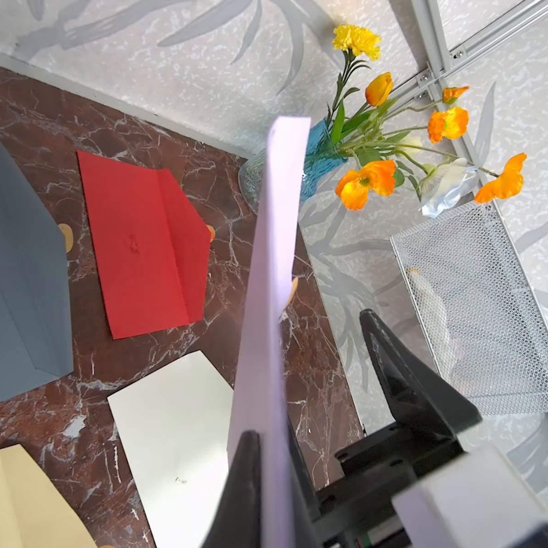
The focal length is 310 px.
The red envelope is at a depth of 0.41 metres.
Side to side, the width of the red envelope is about 0.15 metres.
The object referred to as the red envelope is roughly 0.22 metres long.
